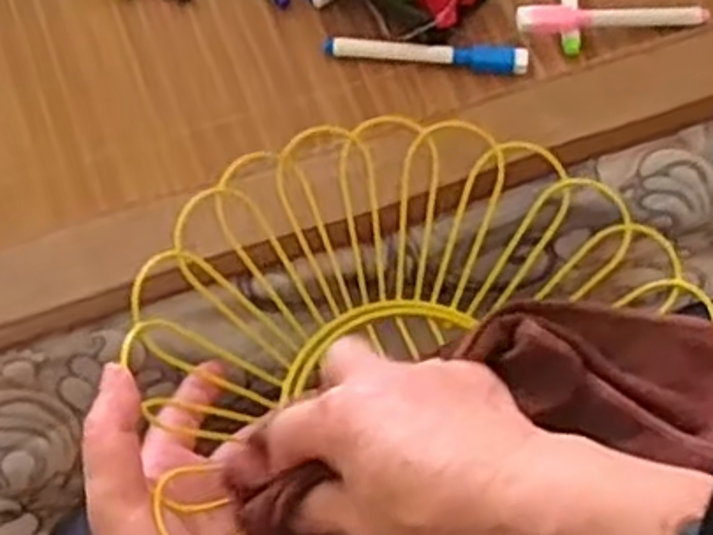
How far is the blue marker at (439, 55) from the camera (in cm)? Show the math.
Opposite edges: (324, 51), (529, 62)
Real size parallel to the image plane ≈ 11.5 cm
Apparent size = √((529 − 324)² + (62 − 51)²) = 205 px
Focal length ≈ 1080 px
Distance from the camera = focal length × real size ÷ apparent size = 1080 × 11.5 ÷ 205 = 60.6 cm
